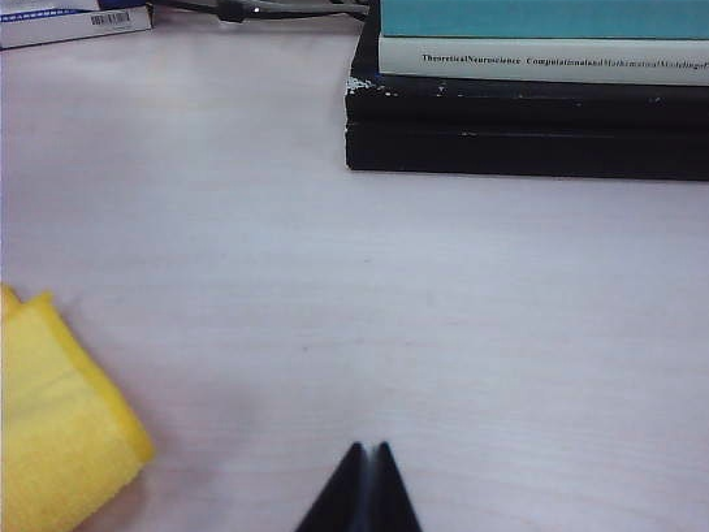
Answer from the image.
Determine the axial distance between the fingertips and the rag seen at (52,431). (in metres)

0.061 metres

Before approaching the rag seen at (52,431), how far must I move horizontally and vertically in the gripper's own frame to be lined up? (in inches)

left: 4.4 inches, down: 2.9 inches

